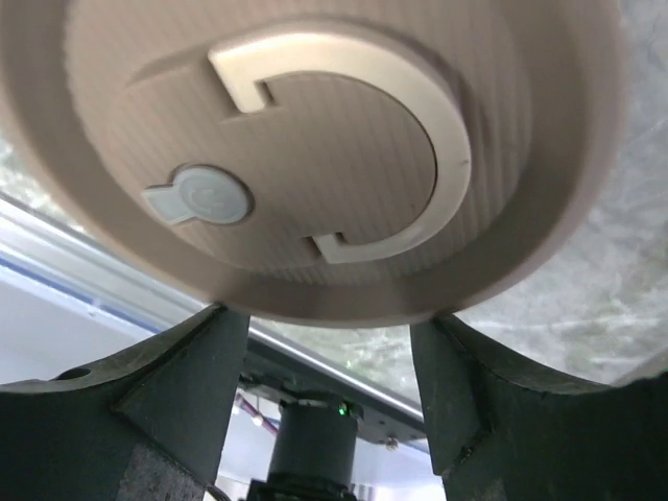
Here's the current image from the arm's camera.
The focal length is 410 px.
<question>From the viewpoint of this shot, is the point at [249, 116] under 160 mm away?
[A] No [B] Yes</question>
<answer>[B] Yes</answer>
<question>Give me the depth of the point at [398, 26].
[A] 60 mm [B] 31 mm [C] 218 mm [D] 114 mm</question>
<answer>[A] 60 mm</answer>
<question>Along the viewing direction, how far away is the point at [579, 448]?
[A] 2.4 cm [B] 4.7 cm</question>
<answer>[B] 4.7 cm</answer>
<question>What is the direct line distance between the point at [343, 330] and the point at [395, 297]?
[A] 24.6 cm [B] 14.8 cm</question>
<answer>[B] 14.8 cm</answer>
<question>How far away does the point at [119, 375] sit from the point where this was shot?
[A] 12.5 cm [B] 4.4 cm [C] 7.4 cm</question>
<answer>[C] 7.4 cm</answer>
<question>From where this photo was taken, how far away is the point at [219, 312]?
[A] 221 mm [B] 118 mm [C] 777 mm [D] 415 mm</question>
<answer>[B] 118 mm</answer>
